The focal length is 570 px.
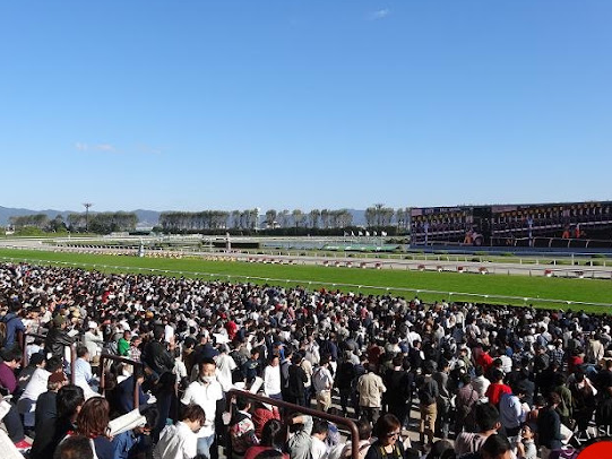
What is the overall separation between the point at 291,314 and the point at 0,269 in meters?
24.4

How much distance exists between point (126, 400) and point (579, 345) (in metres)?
10.9

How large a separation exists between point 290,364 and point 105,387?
321 centimetres

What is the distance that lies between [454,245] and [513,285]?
38321mm

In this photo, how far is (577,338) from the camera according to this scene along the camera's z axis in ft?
47.2

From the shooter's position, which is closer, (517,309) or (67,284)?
(517,309)

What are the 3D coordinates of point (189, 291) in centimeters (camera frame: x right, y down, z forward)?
(-495, 263, 2402)

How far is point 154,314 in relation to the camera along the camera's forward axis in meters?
15.4

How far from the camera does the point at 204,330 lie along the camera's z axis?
46.3ft

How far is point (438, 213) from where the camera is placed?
74.3 m

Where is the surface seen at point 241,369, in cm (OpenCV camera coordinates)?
(-116, 251, 1011)

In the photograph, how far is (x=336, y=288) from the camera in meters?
30.4

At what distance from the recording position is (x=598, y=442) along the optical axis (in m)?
2.41

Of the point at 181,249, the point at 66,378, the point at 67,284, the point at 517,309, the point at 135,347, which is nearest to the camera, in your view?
the point at 66,378

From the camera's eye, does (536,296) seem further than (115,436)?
Yes

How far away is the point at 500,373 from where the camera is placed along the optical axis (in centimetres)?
806

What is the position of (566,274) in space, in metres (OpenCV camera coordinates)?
(18.23, 3.15, 40.08)

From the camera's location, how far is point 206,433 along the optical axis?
17.7ft

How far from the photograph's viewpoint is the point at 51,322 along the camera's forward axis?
40.5 feet

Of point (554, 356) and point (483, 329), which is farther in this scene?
point (483, 329)

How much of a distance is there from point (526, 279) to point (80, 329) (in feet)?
106

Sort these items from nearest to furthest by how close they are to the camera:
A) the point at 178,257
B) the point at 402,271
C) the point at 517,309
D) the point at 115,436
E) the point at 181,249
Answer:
the point at 115,436, the point at 517,309, the point at 402,271, the point at 178,257, the point at 181,249

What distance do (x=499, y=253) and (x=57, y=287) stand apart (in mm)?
53542
